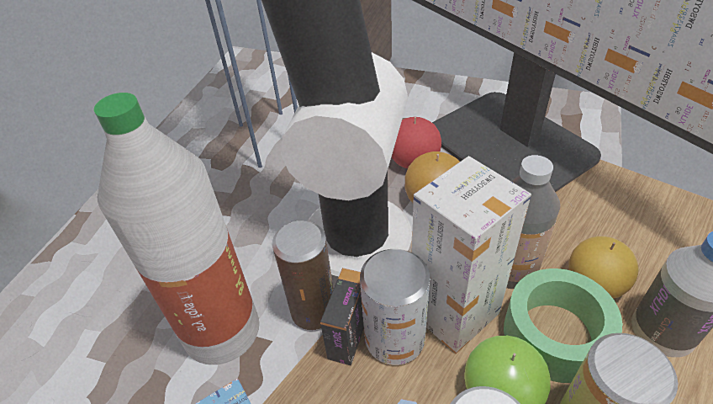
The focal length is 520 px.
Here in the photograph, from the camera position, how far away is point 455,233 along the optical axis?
0.435m

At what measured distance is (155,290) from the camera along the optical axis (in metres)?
0.469

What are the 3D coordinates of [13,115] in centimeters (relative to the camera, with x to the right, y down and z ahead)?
(-146.4, -36.8, 220.2)

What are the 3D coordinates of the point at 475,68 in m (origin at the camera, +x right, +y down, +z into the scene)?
(0.521, -0.584, 2.258)

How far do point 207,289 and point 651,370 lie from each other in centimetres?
37.9

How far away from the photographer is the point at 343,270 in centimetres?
54.4

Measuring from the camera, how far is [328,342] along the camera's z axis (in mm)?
530

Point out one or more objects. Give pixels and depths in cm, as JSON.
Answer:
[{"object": "box", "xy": [467, 247], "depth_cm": 43.2}, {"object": "monitor", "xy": [594, 54], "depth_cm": 59.3}, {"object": "can", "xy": [303, 271], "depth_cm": 50.1}]

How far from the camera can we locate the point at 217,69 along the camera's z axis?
987 mm

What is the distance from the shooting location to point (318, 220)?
653 millimetres

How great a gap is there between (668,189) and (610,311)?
27.7 centimetres

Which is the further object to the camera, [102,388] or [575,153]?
[575,153]

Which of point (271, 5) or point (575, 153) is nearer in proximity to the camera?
point (271, 5)

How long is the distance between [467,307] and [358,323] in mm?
120

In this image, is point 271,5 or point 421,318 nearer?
point 271,5

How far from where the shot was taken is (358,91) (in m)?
0.456

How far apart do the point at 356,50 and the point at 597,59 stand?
32.0cm

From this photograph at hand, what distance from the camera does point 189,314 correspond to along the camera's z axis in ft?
1.603
